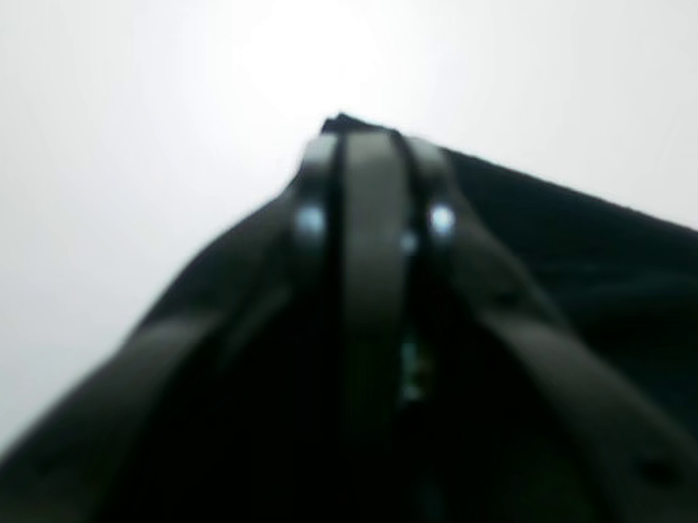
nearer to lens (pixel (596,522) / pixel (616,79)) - Pixel (596,522).
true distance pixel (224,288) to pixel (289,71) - 0.107 metres.
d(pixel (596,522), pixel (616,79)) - 0.158 metres.
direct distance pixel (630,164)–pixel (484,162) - 0.042 metres.
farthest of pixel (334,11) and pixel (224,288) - Pixel (334,11).
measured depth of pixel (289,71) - 0.185 metres.
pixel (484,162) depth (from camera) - 0.178 metres.
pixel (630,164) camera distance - 0.191 metres.
